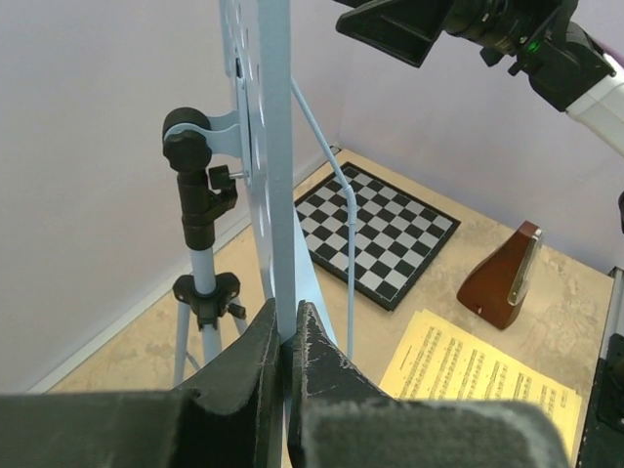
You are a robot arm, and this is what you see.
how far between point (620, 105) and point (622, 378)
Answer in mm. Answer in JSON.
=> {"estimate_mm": 521}
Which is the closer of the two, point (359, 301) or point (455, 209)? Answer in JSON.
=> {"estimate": "point (359, 301)"}
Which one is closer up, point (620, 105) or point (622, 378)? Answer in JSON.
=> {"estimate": "point (620, 105)"}
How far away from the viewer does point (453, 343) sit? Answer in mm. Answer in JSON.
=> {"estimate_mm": 750}
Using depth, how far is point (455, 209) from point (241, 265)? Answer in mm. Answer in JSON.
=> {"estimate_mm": 531}
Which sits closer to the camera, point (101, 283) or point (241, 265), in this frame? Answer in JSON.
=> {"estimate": "point (101, 283)"}
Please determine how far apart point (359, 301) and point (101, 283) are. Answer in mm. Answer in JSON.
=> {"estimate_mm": 449}
